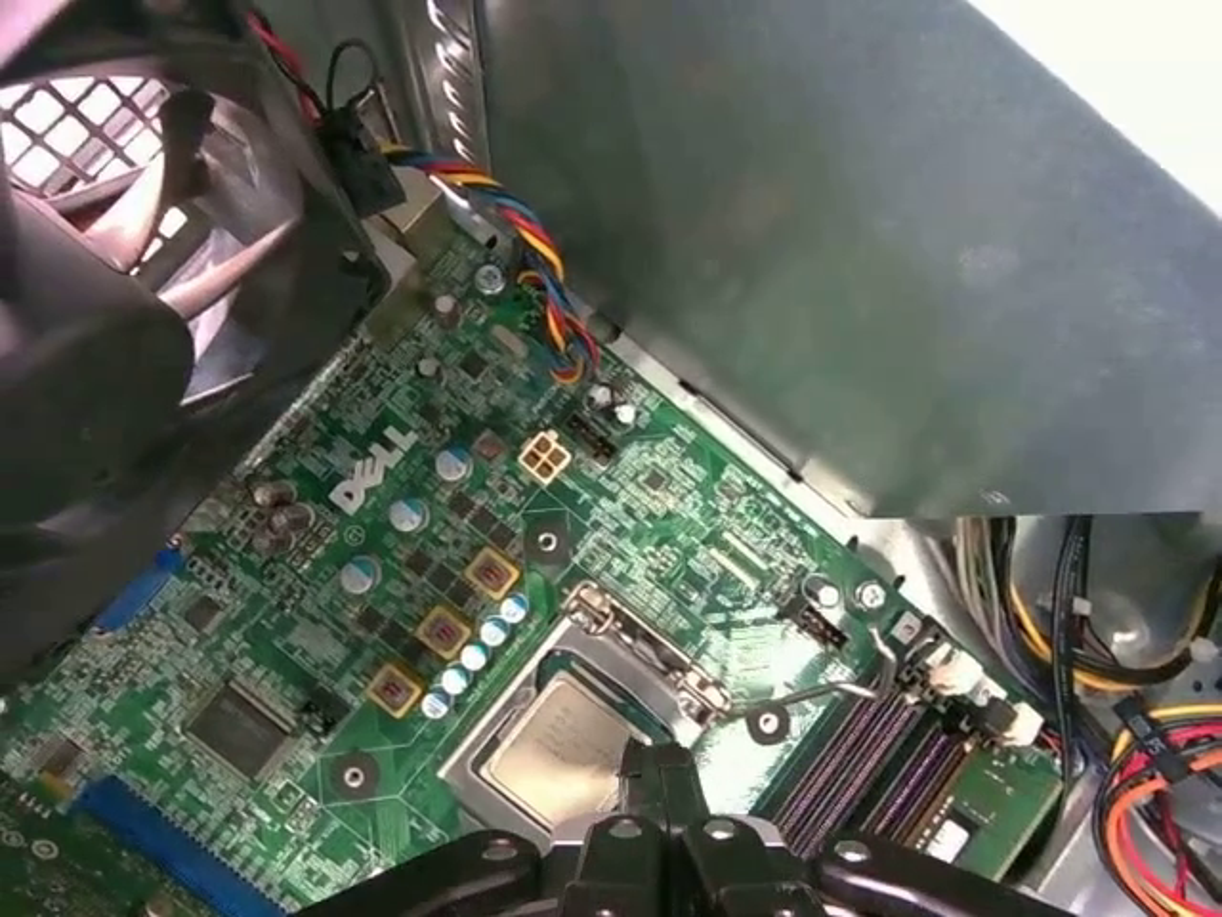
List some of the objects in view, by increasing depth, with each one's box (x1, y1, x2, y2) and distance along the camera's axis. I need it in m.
- multicolored wire bundle: [248, 10, 325, 124], 0.095 m
- black cooling fan: [0, 0, 386, 684], 0.095 m
- metal computer case: [405, 0, 1222, 518], 0.101 m
- multicolored wire bundle: [1092, 705, 1222, 917], 0.176 m
- green expansion card: [0, 237, 1058, 917], 0.194 m
- multicolored wire bundle: [934, 518, 1222, 695], 0.201 m
- multicolored wire bundle: [382, 145, 600, 386], 0.202 m

